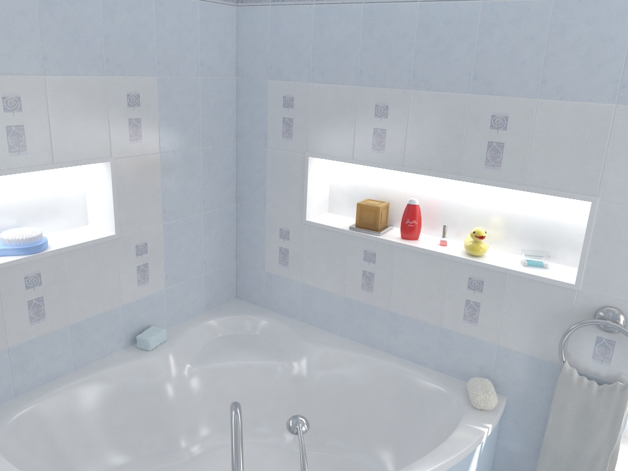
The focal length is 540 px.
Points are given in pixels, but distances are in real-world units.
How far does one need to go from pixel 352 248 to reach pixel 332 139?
20.4 inches

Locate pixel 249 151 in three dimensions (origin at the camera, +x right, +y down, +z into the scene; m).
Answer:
(-0.33, -0.43, 2.82)

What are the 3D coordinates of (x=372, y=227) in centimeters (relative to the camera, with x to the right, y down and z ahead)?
(27, -4, 254)

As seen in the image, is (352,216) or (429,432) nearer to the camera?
(429,432)

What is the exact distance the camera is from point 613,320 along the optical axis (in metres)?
1.96

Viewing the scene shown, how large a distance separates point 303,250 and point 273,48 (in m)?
0.99

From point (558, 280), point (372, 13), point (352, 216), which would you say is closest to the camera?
point (558, 280)

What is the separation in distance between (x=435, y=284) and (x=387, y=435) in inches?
28.6

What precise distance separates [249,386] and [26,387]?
97cm

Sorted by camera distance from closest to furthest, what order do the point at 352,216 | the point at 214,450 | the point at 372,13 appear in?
the point at 372,13 → the point at 214,450 → the point at 352,216

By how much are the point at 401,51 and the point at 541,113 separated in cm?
62

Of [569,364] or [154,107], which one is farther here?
[154,107]

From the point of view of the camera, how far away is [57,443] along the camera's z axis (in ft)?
7.10

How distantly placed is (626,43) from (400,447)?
1.81 meters

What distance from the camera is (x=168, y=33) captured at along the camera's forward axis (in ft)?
7.77

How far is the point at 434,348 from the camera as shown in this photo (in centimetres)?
245

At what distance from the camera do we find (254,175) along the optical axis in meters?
2.84

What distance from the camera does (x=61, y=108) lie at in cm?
205

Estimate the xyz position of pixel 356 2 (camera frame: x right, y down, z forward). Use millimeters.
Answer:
(177, -984, 2294)

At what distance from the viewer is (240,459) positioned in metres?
1.69

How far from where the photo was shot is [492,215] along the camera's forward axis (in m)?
2.35

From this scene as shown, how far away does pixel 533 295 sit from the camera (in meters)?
2.13

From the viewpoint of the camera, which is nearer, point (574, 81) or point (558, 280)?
point (574, 81)
